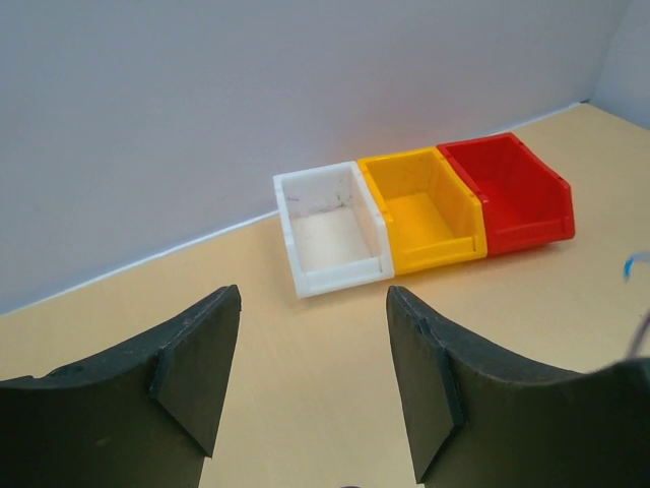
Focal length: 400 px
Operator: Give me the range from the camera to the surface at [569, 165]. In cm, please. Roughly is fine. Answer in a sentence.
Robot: Along the camera's viewing axis, the surface at [569, 165] is 65 centimeters out.
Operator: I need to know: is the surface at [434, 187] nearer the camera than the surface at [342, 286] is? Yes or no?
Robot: No.
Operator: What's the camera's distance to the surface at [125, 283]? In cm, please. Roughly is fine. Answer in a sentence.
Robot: Looking through the camera, the surface at [125, 283] is about 55 centimeters away.
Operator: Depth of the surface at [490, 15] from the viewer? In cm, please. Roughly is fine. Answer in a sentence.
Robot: From where the picture was taken, the surface at [490, 15] is about 57 centimeters away.
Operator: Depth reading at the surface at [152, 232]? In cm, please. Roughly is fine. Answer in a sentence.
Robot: In this image, the depth of the surface at [152, 232] is roughly 56 centimeters.
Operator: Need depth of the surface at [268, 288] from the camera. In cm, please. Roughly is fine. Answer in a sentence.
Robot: Relative to the camera, the surface at [268, 288] sits at a depth of 52 centimeters.
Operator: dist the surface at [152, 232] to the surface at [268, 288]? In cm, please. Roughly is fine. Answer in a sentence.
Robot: distance from the surface at [152, 232] to the surface at [268, 288] is roughly 19 centimeters
